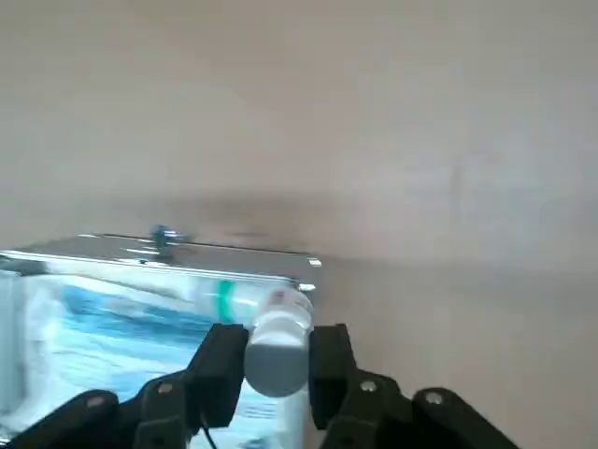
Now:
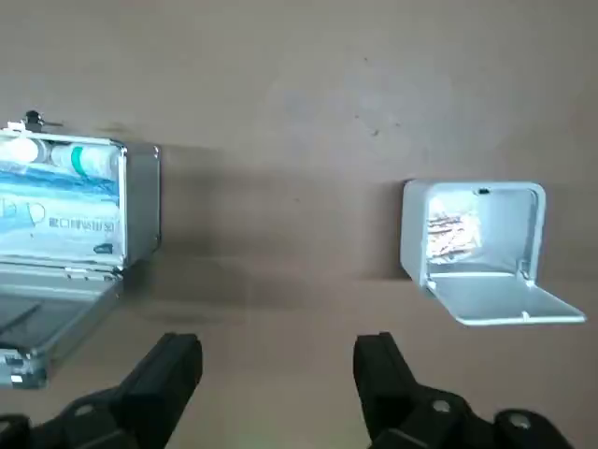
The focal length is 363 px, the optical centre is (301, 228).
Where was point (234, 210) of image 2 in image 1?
[422, 351]
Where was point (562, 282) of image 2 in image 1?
out of view
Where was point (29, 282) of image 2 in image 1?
out of view
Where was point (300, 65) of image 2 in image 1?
[532, 142]
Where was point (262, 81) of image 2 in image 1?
[472, 166]
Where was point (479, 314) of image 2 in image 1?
out of view
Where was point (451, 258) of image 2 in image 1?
out of view
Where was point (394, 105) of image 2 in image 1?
out of view
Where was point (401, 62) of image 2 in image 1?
out of view
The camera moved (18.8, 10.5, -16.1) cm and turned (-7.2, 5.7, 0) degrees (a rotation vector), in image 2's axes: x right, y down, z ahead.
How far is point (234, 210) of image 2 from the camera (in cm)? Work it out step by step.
In image 1: (422, 351)
Lens distortion: small
With the camera's turn undone = (422, 351) rotated by (7.2, -5.7, 0) degrees = (380, 299)
Shift in x = 380 - 234 = 146 px
Pixels from centre = 380 - 301 = 79 px
Depth = (focal length * move right - pixels from centre * move ahead) / shift = (363 * 18.8 - 79 * (-16.1)) / 146 = (6824.4 - (-1271.9)) / 146 = 8096.3 / 146 = 55.5 cm
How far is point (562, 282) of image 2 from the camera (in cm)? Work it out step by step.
In image 1: out of view, so can't triangulate
Depth by eye: about 58.0 cm
